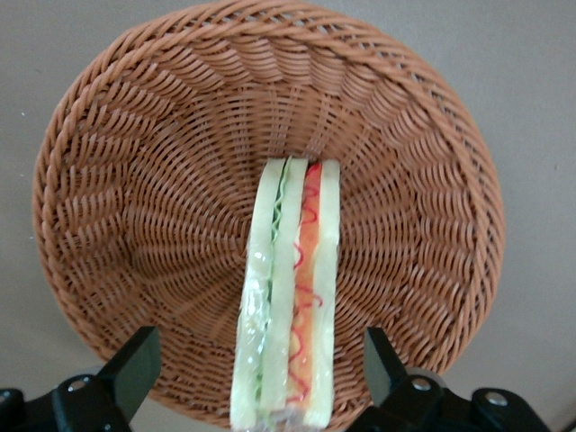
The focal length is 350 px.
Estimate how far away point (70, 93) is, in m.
0.191
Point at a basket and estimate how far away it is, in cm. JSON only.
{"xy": [165, 132], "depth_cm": 23.8}
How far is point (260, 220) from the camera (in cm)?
19.8
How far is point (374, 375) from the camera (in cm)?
12.7
